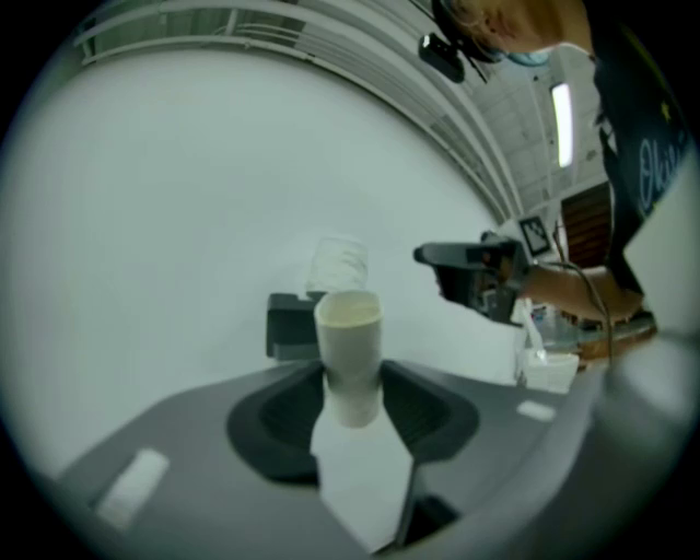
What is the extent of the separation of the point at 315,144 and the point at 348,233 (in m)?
0.311

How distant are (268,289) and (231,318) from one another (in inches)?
3.15

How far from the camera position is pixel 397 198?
554 millimetres

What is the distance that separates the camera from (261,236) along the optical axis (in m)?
0.285

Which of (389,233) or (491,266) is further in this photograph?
(389,233)

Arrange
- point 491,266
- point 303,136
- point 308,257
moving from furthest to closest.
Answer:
point 303,136 > point 308,257 > point 491,266

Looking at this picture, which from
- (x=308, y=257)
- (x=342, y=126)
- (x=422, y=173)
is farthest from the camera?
(x=422, y=173)

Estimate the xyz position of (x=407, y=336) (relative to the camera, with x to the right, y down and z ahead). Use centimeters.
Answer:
(15.0, 15.4, 42.2)

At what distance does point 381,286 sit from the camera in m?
0.411

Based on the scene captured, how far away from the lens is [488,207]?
6.359ft

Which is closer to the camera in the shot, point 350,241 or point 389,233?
point 350,241

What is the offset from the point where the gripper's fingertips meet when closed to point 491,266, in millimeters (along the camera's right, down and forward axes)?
(167, -70, 61)

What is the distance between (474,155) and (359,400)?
218.0 cm

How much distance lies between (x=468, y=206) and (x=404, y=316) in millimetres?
1324

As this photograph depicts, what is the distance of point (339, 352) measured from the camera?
8.2 cm

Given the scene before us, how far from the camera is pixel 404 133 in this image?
83.6cm

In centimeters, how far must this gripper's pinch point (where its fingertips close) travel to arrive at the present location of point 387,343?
30.1

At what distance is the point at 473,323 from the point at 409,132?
1.286 meters

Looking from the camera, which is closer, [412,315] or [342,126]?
[412,315]

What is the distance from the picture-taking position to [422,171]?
78.1 centimetres

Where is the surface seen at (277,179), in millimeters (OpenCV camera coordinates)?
(-170, -227, 323)

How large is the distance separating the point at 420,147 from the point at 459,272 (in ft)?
3.911

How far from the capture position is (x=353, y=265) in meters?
0.256

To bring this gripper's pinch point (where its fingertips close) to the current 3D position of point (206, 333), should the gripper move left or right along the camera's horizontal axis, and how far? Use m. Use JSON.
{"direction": "left", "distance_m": 0.237}

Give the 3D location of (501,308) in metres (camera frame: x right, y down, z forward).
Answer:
(0.194, 0.038, 0.170)

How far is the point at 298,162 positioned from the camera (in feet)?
1.191

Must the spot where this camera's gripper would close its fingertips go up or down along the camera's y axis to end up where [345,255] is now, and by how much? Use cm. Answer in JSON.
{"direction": "up", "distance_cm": 9.1}
